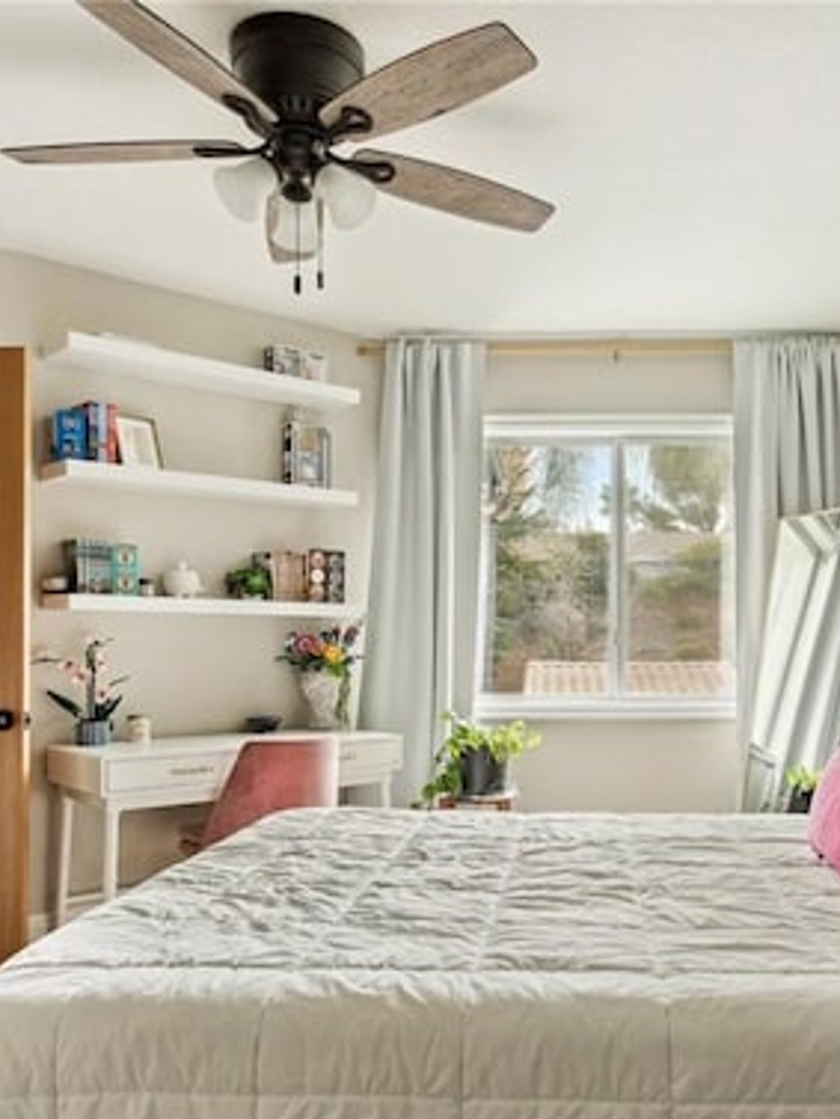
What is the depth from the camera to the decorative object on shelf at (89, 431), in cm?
352.0
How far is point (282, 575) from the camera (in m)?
4.156
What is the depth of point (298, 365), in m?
4.117
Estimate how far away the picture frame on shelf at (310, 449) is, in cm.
419.9
